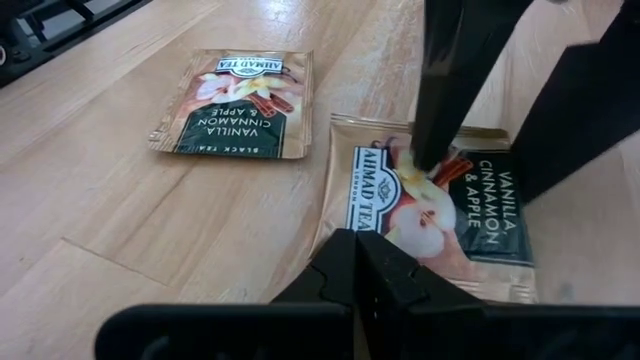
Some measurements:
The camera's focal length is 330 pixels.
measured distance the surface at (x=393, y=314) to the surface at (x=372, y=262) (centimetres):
1.6
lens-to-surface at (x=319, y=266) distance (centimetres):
7.6
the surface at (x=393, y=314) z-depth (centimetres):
6.7
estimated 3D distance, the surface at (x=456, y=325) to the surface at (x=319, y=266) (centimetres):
3.8
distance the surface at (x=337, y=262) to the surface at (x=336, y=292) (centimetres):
1.4
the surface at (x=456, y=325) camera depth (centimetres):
4.3
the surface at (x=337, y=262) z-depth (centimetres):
7.9
